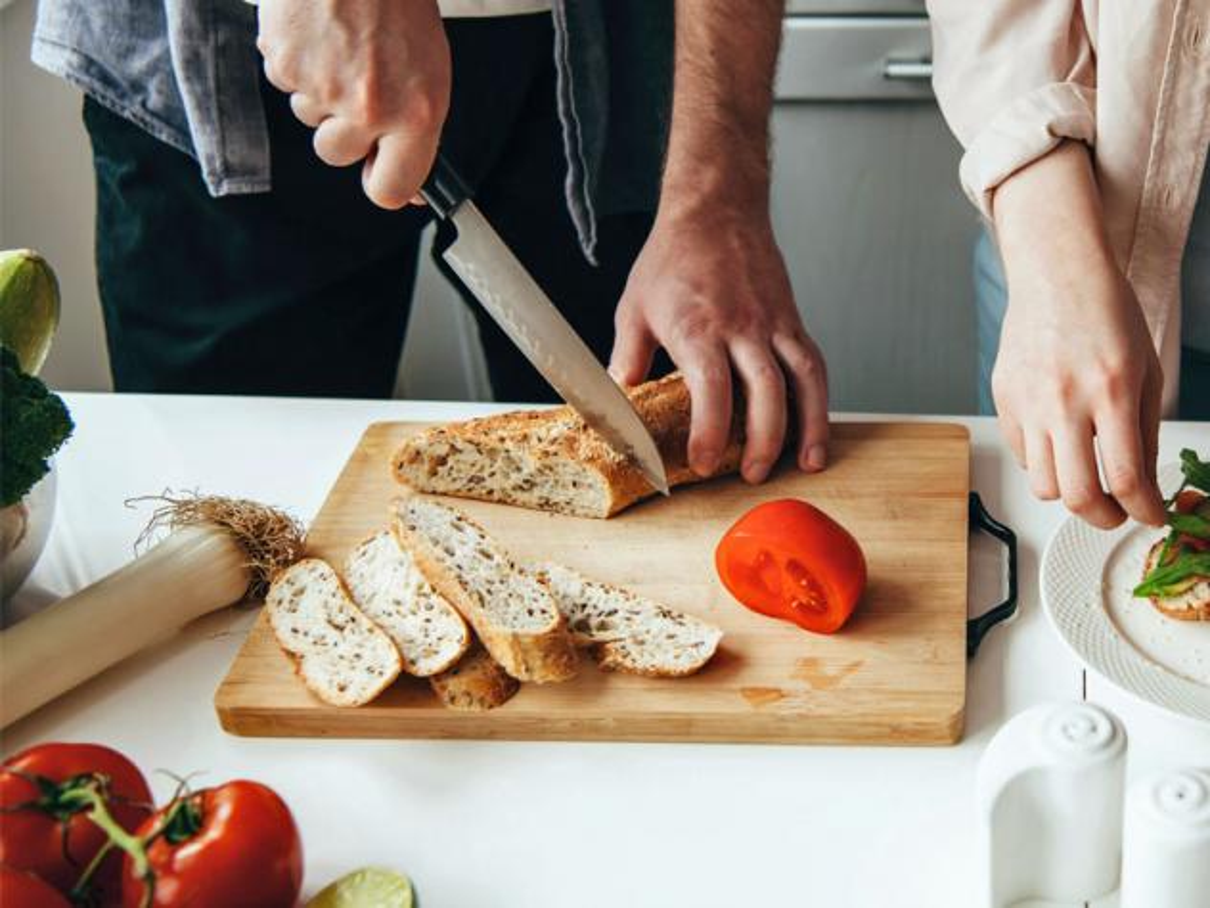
how long is the wooden cutting board actually, not in the image
Report lengths in cm. Roughly is fine. Return JSON.
=> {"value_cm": 35}
Please report the distance between the lens and the kitchen knife. Report lengths in cm. Roughly is fine. Return JSON.
=> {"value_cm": 118}
